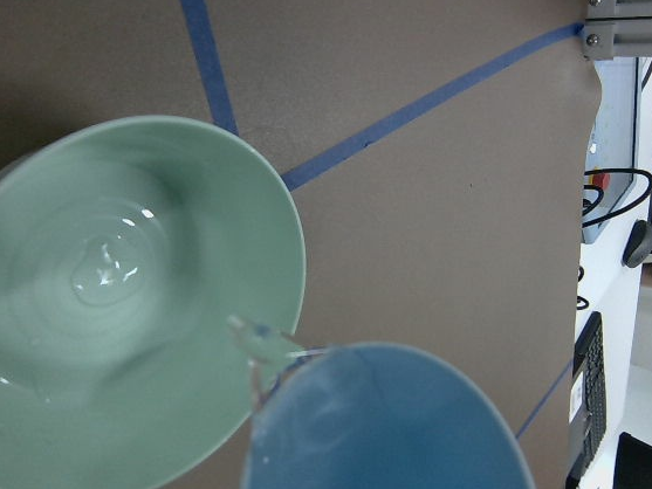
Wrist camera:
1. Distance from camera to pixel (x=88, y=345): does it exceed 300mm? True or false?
False
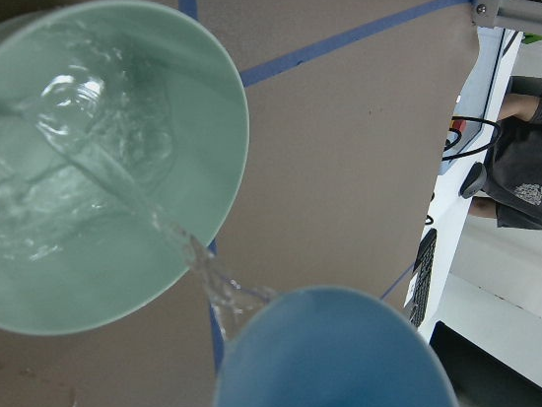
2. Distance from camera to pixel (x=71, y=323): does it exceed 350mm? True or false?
False
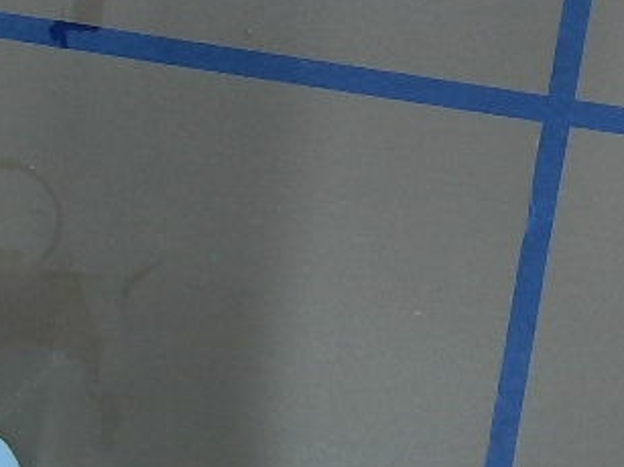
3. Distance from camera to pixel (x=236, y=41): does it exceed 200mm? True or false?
True
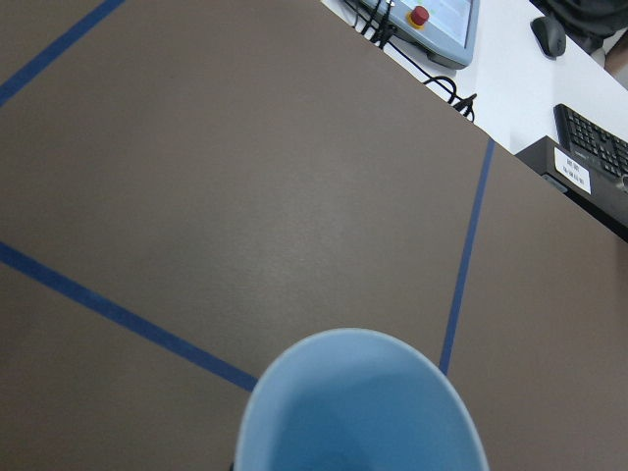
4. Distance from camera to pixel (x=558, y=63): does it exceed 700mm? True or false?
True
